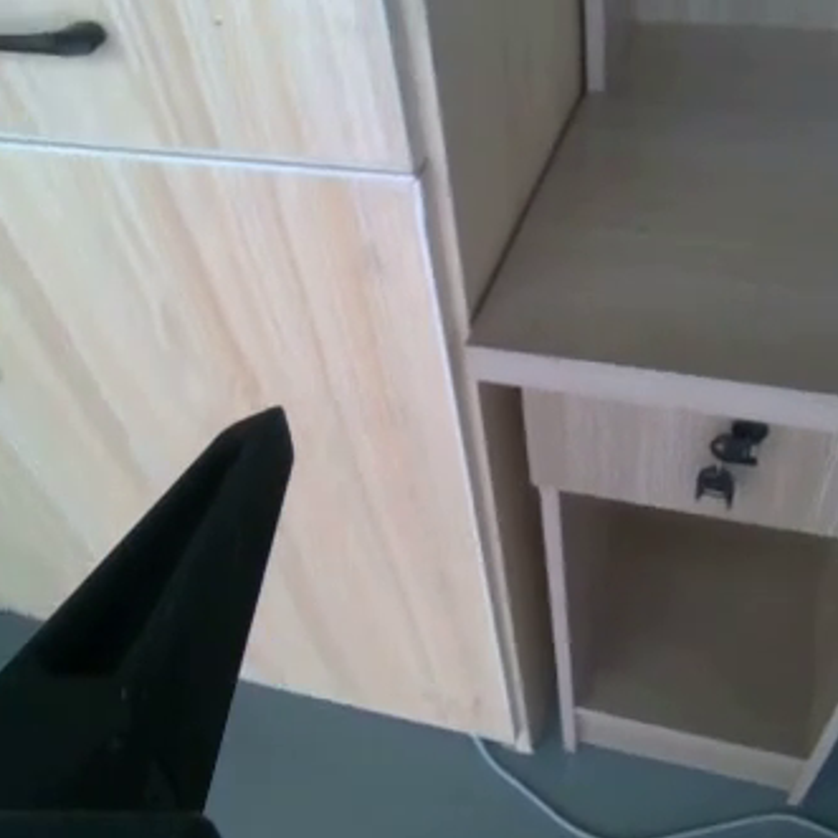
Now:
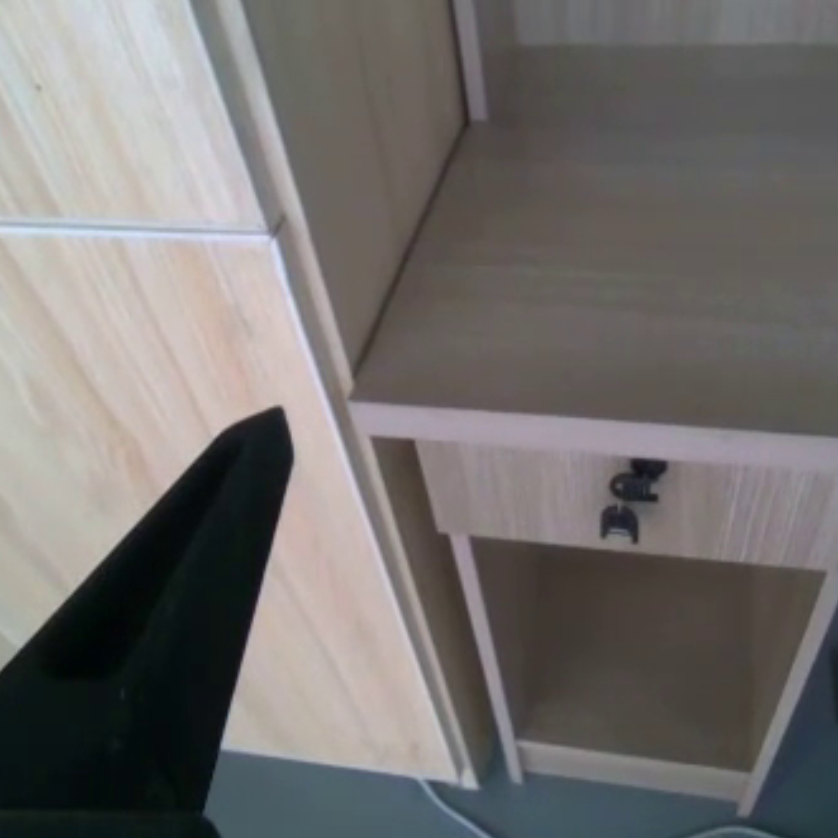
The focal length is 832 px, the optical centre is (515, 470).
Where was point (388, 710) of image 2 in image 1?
[457, 662]
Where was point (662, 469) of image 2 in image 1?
[763, 433]
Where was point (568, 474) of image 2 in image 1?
[668, 432]
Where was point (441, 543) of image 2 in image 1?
[531, 496]
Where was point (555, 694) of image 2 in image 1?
[619, 664]
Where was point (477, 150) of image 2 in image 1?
[593, 120]
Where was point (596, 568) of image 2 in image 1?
[664, 548]
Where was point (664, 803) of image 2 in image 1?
[715, 785]
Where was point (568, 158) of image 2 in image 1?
[683, 131]
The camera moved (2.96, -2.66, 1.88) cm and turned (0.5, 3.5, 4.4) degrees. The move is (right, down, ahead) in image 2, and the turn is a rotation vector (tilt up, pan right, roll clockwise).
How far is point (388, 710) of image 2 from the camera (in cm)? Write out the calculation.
In image 1: (457, 662)
Lens distortion: small
Corrected for the turn = (457, 662) rotated by (-0.5, -3.5, -4.4) degrees = (421, 677)
Disparity in x = 421 - 388 = 33 px
Pixels from centre = 421 - 515 = -94 px
Depth = (focal length * move right - pixels from centre * move ahead) / disparity = (832 * 2.96 - (-94) * 1.88) / 33 = (2462.72 - (-176.72)) / 33 = 2639.44 / 33 = 80.0 cm
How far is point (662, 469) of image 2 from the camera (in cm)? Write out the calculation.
In image 1: (763, 433)
Lens distortion: small
Corrected for the turn = (763, 433) rotated by (-0.5, -3.5, -4.4) degrees = (705, 424)
Disparity in y = 424 - 469 = -45 px
Pixels from centre = 424 - 470 = -46 px
Depth = (focal length * move down - pixels from centre * move ahead) / disparity = (832 * (-2.66) - (-46) * 1.88) / (-45) = (-2213.12 - (-86.48)) / (-45) = -2126.64 / (-45) = 47.3 cm
